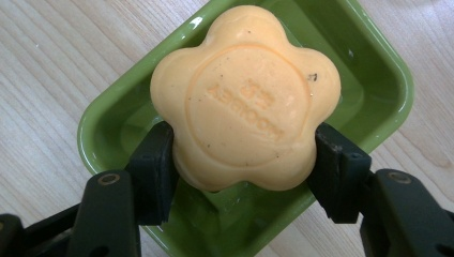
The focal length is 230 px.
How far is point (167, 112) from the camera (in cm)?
7.2
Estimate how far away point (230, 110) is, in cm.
6.7
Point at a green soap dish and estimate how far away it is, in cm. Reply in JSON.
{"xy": [226, 222], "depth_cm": 11.3}
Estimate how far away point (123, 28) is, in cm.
12.1
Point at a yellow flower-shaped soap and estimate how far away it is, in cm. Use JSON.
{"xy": [246, 88], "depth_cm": 6.6}
